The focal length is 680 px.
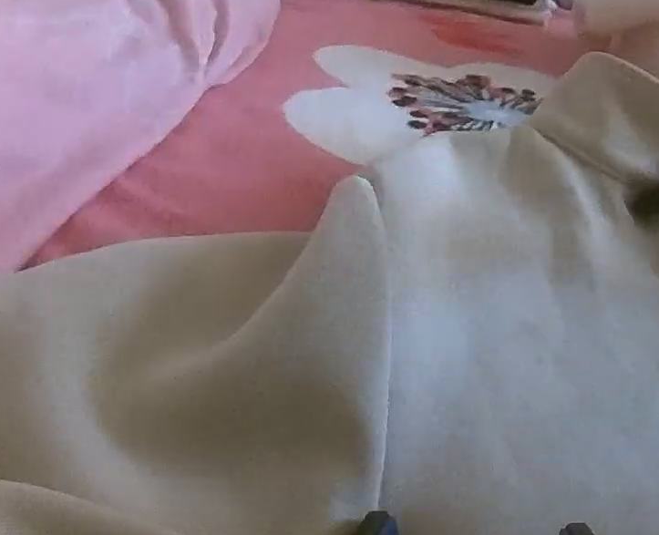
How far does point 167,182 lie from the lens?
286 mm

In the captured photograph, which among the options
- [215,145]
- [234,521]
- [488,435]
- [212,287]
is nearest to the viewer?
[234,521]

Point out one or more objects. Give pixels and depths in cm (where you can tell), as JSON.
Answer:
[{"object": "cream jacket", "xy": [521, 341]}, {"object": "pink bed", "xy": [221, 159], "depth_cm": 30.8}]

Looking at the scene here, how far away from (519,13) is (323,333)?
60.1 centimetres

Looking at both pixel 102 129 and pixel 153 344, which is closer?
pixel 153 344

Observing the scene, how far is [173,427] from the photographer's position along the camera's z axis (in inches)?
6.16

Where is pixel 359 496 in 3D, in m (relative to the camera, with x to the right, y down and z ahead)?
(0.006, 0.049, 0.144)

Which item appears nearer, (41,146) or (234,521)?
(234,521)

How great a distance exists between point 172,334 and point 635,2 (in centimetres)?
42.1

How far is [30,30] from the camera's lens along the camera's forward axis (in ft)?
0.89

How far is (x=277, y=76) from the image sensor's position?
0.41 m

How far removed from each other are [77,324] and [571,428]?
13.7cm

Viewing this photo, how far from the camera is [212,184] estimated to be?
287 millimetres

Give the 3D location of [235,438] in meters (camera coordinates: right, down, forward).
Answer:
(-0.022, 0.038, 0.154)

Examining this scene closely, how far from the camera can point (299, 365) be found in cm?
16.1

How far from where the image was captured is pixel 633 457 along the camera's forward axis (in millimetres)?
165

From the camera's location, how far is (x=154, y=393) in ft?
0.54

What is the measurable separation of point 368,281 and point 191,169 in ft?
0.47
